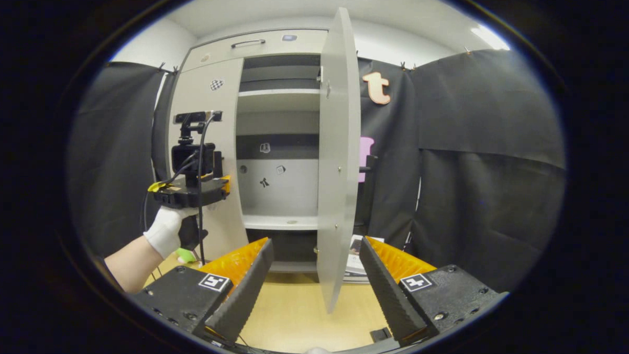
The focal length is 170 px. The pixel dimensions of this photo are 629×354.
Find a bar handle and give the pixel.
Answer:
(247,43)

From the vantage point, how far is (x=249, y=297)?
72mm

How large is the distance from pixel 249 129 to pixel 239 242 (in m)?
0.538

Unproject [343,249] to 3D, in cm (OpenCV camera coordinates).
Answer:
(3.8, 10.8, 19.8)

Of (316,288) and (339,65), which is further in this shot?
(316,288)

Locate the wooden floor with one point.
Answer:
(292,314)

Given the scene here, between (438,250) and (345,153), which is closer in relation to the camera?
(345,153)

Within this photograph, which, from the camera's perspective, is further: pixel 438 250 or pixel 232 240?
pixel 438 250

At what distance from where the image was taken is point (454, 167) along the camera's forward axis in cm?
73.2

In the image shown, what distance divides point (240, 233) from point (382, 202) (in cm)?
91.4

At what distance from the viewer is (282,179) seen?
778 millimetres

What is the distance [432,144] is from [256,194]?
110.2 cm

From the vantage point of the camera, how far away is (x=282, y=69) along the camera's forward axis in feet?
1.651

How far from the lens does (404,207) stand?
1.074m

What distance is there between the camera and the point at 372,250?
0.391 feet

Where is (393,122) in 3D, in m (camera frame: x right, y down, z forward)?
(0.520, -0.404, 0.961)

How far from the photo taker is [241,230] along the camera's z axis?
0.479 metres

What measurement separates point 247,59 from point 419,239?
1526 mm

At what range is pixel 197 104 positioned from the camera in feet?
1.197
